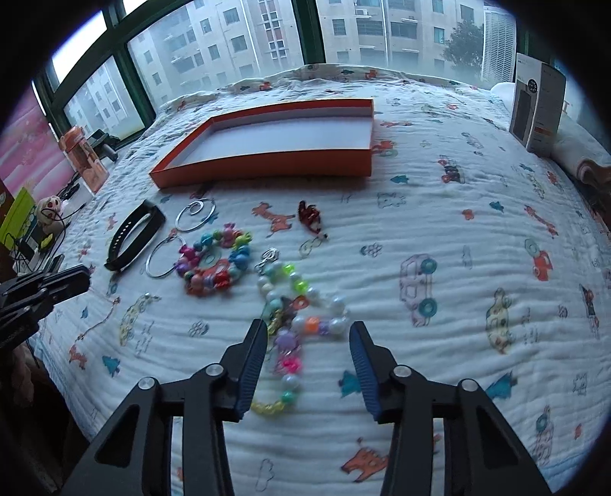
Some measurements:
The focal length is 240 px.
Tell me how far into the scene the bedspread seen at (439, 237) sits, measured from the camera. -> ~164mm
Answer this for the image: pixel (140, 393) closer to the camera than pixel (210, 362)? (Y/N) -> Y
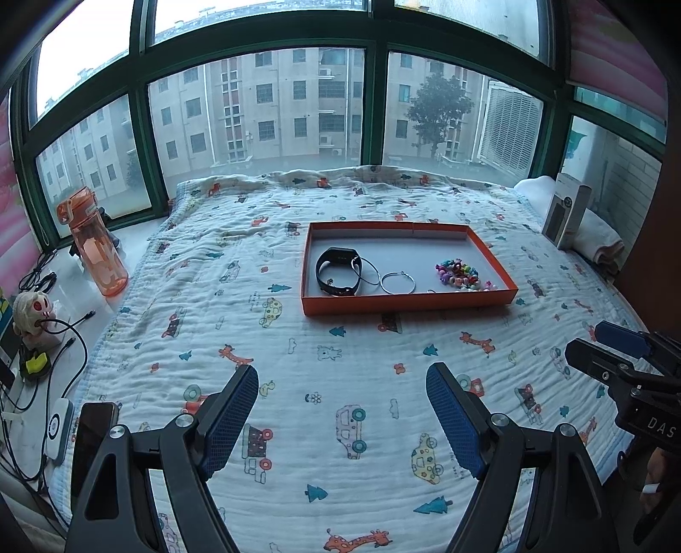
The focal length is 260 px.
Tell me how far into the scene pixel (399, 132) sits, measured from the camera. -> ~584mm
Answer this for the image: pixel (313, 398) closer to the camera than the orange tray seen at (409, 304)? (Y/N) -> Y
